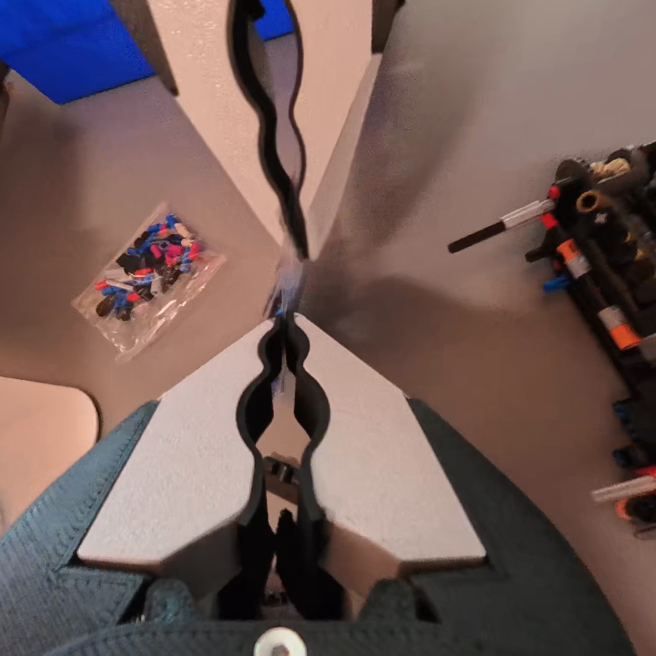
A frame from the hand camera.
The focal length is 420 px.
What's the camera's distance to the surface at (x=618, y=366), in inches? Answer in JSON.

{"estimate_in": 6.9}

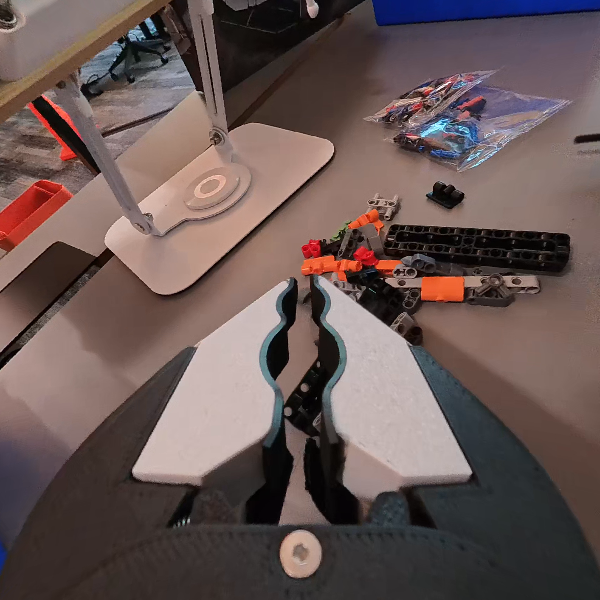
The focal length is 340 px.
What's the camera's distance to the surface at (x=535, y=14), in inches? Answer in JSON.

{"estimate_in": 15.2}

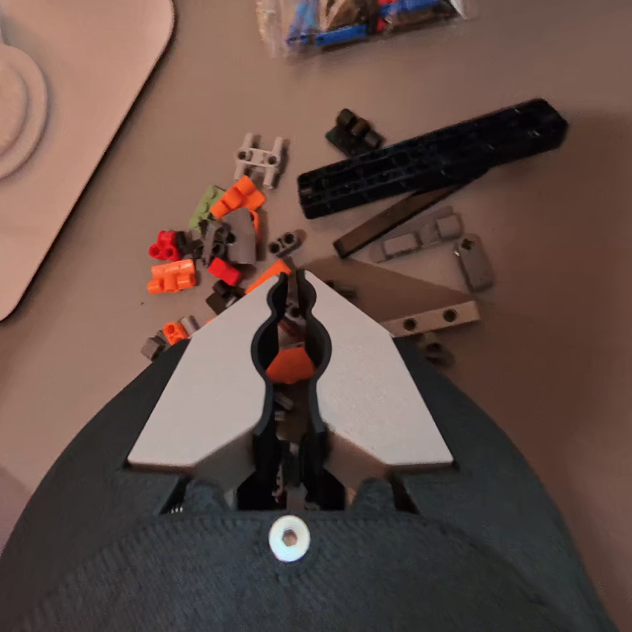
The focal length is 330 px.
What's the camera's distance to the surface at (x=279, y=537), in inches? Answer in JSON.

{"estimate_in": 2.0}

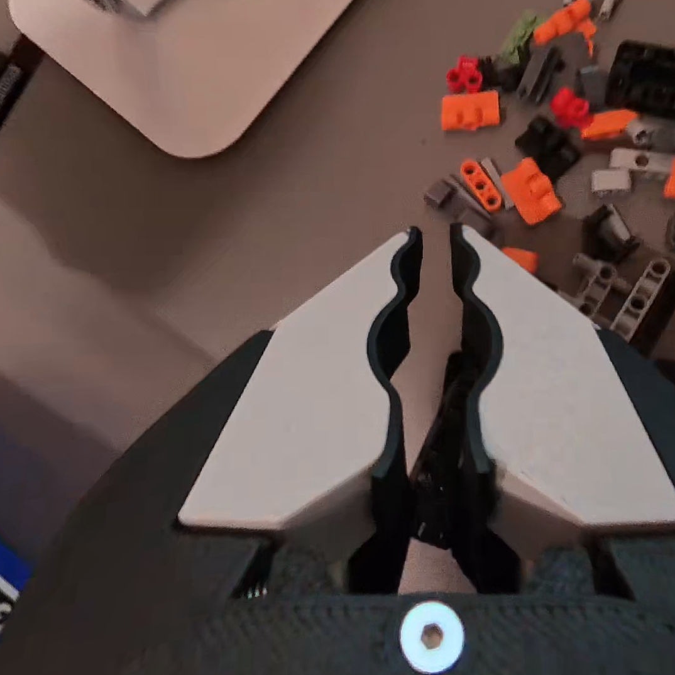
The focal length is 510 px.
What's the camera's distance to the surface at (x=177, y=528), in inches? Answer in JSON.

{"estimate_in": 2.8}

